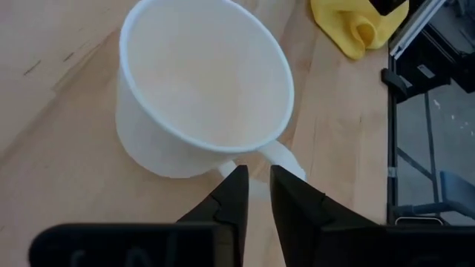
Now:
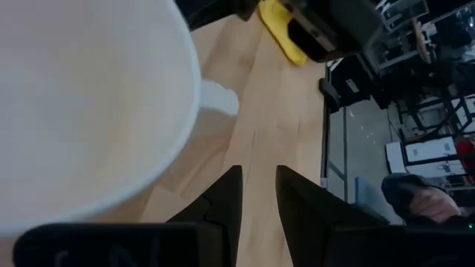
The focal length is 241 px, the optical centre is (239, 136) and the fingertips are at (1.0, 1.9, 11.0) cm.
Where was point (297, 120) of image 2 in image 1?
[359, 114]
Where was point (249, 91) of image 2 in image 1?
[309, 90]
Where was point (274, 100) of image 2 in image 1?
[334, 96]
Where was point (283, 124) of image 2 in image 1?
[344, 118]
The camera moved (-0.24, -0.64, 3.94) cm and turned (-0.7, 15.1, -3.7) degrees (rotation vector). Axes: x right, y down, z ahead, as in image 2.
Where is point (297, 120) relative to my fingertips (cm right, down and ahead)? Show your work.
Match in image 1: (359, 114)
Lens distortion: small
With the camera's turn undone = (359, 114) rotated by (0.7, -15.1, 3.7) degrees = (289, 118)
Parallax in x = 289 - 297 = -8 px, too small to triangulate
Depth ≈ 31.0 cm
Right of the camera ≈ 7.6 cm
Down from the camera ≈ -2.0 cm
Offset = (right, down, depth) - fingertips = (7.6, -2.0, 31.0) - (1.0, 1.9, 11.0) = (6.6, -3.9, 20.0) cm
Is that point where the fingertips would close? no
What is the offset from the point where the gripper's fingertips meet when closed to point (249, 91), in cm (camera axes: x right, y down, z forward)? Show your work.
Match in image 1: (309, 90)
Lens distortion: small
With the camera's turn undone = (309, 90) rotated by (0.7, -15.1, 3.7) degrees = (247, 91)
Parallax in x = 247 - 249 = -2 px, too small to triangulate
Depth ≈ 25.4 cm
Right of the camera = (x - centre x) * depth / focal length = (249 - 239) * 25.4 / 241 = 1.1 cm
Down from the camera = (y - centre y) * depth / focal length = (91 - 136) * 25.4 / 241 = -4.7 cm
Offset = (right, down, depth) - fingertips = (1.1, -4.7, 25.4) - (1.0, 1.9, 11.0) = (0.1, -6.6, 14.4) cm
Is that point where the fingertips would close? no
